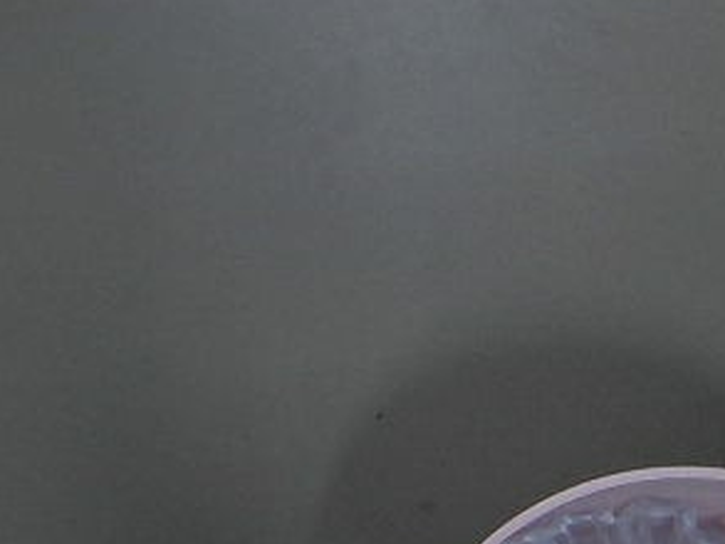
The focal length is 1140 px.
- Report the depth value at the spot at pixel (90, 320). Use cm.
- about 47.6cm
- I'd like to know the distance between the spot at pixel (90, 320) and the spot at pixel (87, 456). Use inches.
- about 2.2in
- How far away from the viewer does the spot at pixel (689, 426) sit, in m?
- about 0.483m
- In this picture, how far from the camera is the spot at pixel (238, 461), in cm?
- about 47.3cm
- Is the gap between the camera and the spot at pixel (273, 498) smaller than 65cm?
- yes
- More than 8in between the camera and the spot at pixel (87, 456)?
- yes
